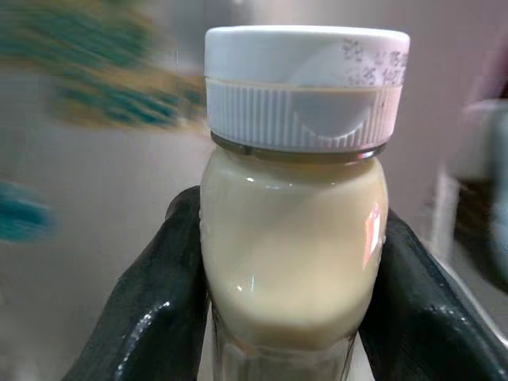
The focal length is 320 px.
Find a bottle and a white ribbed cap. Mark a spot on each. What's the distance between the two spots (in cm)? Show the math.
Bottle: pixel (263, 232), depth ≈ 5.8 cm
White ribbed cap: pixel (288, 63), depth ≈ 5.4 cm
Gap in the image plane ≈ 2.9 cm
Depth gap = 5.8 - 5.4 = 0.4 cm
Straight-line distance = √(gap in the image plane² + depth gap²) = √(2.9² + 0.4²) = 2.9 cm
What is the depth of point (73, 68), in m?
0.204
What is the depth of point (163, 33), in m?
0.196
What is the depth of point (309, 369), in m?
0.064
